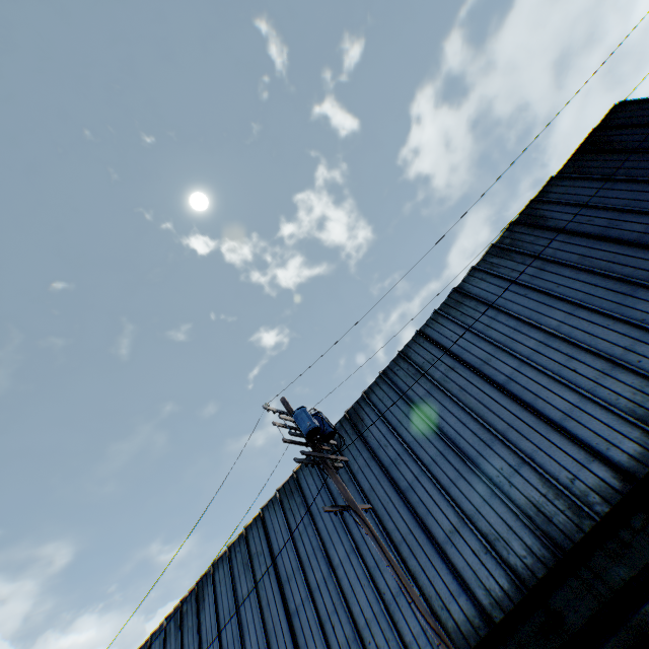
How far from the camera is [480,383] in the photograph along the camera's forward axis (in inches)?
524

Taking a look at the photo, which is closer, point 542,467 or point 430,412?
point 542,467

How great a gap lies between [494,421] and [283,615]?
12.2 meters

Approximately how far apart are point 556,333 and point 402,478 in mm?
8287

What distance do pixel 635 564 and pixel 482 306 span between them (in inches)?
382

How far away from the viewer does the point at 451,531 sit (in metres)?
11.4

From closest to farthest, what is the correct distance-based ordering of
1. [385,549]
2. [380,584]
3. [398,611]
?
1. [385,549]
2. [398,611]
3. [380,584]

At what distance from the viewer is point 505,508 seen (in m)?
10.7

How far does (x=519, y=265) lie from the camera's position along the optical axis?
48.6 feet

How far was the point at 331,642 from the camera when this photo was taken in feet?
39.9

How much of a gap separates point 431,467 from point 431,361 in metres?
4.74

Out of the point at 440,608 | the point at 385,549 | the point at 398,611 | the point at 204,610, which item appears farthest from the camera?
the point at 204,610

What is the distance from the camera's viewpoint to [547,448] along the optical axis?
35.2 feet

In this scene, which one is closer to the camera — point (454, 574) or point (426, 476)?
point (454, 574)

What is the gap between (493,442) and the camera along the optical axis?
1189 centimetres

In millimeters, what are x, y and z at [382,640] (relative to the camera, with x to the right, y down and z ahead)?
(1995, 10807, 11102)

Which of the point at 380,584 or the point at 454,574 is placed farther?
the point at 380,584

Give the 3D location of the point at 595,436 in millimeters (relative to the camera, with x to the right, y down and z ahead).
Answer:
(8412, 3475, 10062)

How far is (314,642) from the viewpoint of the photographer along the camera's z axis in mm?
12539

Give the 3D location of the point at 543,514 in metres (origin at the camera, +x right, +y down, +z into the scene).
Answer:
(6.71, 5.84, 9.97)

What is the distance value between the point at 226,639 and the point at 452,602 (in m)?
11.6

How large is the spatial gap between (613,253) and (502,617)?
42.6 ft

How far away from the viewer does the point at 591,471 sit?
973cm
